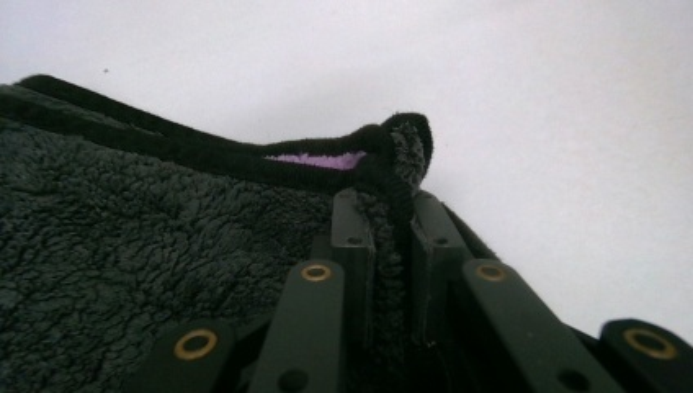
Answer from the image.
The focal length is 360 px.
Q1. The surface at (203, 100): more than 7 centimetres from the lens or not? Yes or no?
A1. Yes

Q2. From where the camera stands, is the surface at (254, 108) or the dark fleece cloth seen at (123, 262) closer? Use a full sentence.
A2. Of the surface at (254, 108) and the dark fleece cloth seen at (123, 262), the lower depth value goes to the dark fleece cloth seen at (123, 262).

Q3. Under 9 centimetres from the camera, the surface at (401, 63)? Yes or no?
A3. No

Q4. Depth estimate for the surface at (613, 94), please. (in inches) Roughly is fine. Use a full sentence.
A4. Measured from the camera, the surface at (613, 94) is 7 inches away.

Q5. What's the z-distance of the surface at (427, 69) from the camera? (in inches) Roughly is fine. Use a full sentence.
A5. The z-distance from the camera to the surface at (427, 69) is 7 inches.

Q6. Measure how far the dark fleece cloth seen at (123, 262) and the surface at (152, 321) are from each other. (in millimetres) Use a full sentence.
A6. Between the dark fleece cloth seen at (123, 262) and the surface at (152, 321), the distance is 19 millimetres.

